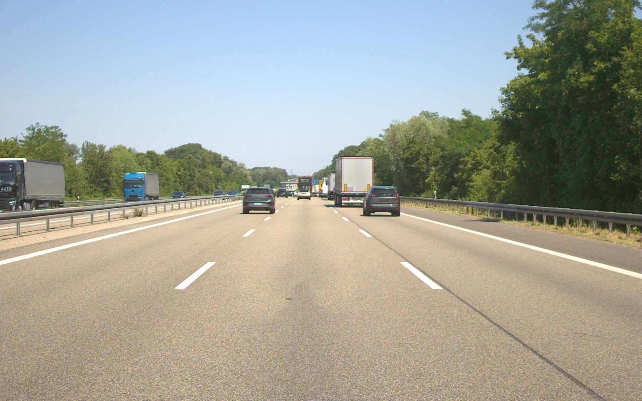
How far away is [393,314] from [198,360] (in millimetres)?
4226

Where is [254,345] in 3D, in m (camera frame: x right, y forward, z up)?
(-0.60, 10.73, -1.39)

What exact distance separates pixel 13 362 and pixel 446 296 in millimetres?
7406

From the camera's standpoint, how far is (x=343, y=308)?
14230 millimetres

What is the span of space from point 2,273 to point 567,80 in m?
35.7

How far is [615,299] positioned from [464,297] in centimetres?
203

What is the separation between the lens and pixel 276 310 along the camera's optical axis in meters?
14.0

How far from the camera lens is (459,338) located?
462 inches

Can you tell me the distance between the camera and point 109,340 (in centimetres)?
1124

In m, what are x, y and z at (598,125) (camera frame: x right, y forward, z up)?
(12.32, 50.51, 3.09)

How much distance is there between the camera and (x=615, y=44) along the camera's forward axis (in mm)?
47728

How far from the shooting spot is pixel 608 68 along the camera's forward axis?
47.1 meters

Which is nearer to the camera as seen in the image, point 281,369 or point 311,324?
point 281,369

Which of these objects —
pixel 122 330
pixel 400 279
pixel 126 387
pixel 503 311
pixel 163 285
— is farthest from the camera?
pixel 400 279

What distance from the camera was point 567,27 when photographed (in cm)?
4996

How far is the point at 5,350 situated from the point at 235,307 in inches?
167

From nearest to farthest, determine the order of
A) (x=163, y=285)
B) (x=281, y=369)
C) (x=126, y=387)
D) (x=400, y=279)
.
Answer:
1. (x=126, y=387)
2. (x=281, y=369)
3. (x=163, y=285)
4. (x=400, y=279)

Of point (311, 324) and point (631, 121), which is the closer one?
point (311, 324)

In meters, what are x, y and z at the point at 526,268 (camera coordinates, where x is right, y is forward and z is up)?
(3.83, 21.15, -1.32)

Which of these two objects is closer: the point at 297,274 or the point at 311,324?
the point at 311,324

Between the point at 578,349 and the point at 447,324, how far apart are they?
2.19m

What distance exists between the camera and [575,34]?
4922 centimetres

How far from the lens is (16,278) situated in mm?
18382
